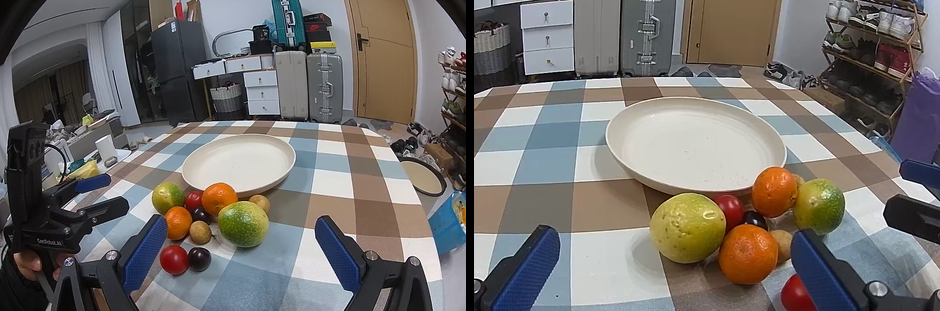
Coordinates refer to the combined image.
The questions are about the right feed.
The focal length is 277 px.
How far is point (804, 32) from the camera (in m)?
2.688
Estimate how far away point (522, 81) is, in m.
1.830
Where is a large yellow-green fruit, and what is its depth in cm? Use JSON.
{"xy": [688, 228], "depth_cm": 18.8}
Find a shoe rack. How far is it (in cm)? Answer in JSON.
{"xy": [873, 31], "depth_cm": 133.1}
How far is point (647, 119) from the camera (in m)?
0.407
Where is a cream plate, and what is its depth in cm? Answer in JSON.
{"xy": [694, 140], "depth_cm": 37.8}
